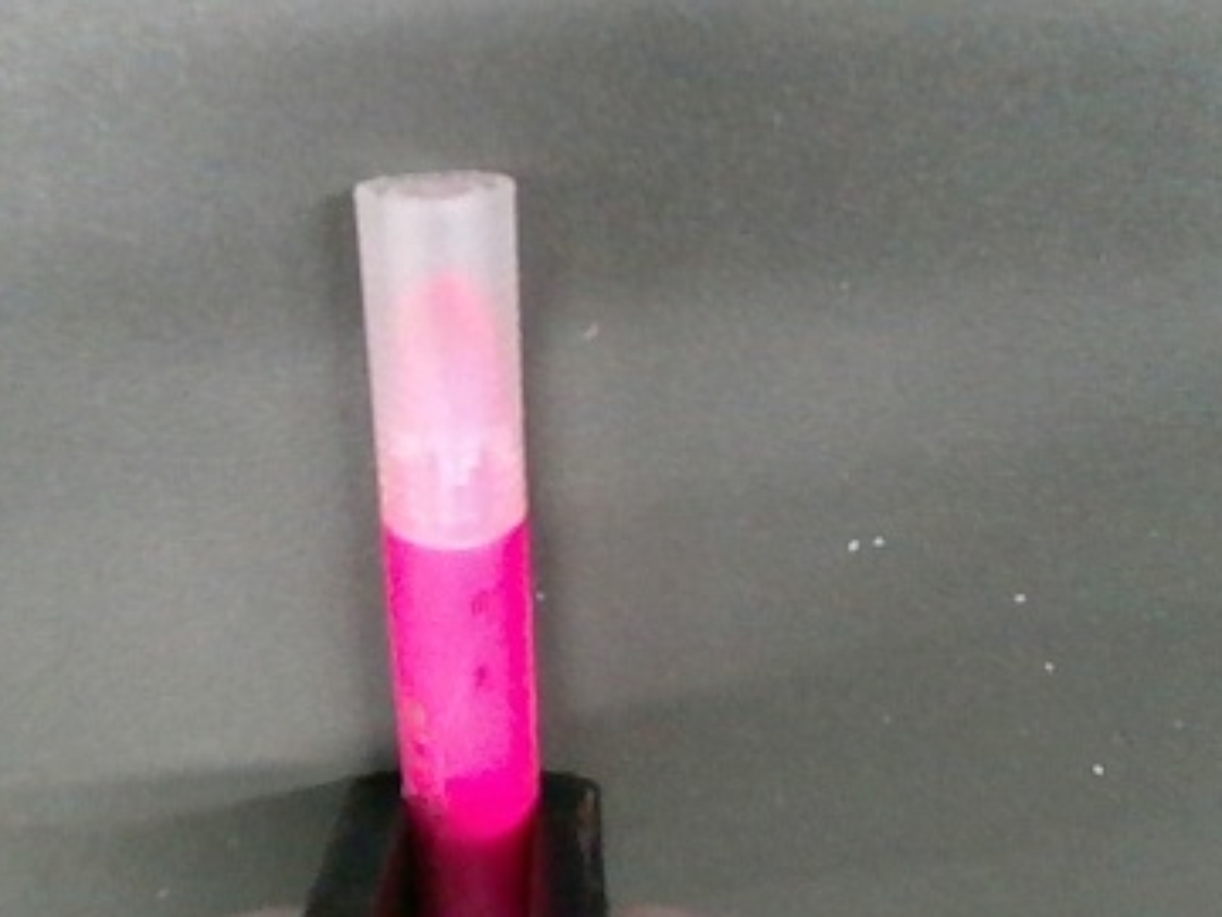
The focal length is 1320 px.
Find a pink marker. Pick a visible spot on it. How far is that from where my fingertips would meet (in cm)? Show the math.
Where the fingertips would meet: at (477, 916), depth ≈ 16.4 cm
Pink marker: at (439, 266), depth ≈ 12.2 cm
Ahead = object depth - fingertip depth = 12.2 - 16.4 = -4.2 cm
Right of the fingertips ≈ -0.1 cm
Down from the fingertips ≈ -7.6 cm
Straight-line distance = √(ahead² + right² + down²) = √((-4.2)² + (-0.1)² + (-7.6)²) = 8.7 cm
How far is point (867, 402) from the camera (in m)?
0.146
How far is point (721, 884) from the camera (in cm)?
16.8
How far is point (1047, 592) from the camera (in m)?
0.156
